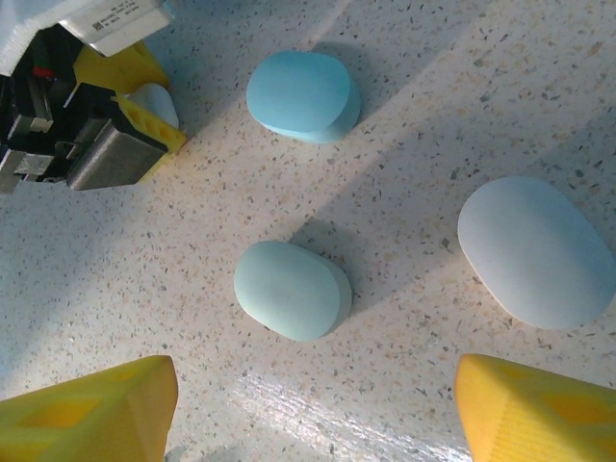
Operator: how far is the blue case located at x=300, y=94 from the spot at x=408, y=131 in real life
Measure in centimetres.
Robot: My estimate is 5.5 centimetres.
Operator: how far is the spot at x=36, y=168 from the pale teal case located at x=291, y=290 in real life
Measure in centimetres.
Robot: My estimate is 13.2 centimetres.
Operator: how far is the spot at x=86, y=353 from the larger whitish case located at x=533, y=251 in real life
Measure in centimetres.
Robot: My estimate is 29.1 centimetres.
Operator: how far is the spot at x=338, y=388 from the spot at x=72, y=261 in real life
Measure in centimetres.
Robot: My estimate is 22.8 centimetres.
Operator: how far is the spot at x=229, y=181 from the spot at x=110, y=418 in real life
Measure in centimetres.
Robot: My estimate is 17.6 centimetres.
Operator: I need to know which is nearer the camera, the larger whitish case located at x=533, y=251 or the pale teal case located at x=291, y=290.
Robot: The larger whitish case is in front.
